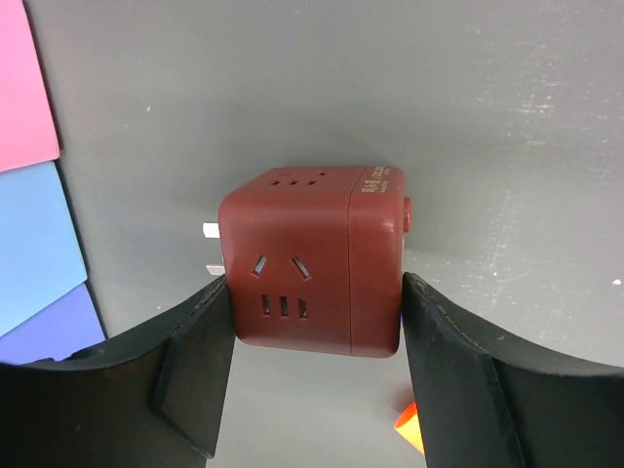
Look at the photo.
which one is more distant the surface at (77, 247) or the surface at (466, 168)
the surface at (77, 247)
Hey, which is nearer the camera, the surface at (305, 386) or the surface at (508, 321)?
the surface at (508, 321)
Need the farther of the surface at (65, 66) and the surface at (130, 370) from the camera.
the surface at (65, 66)
What's the depth of the surface at (187, 231) in this frame? Answer in m. Round it.
0.19 metres
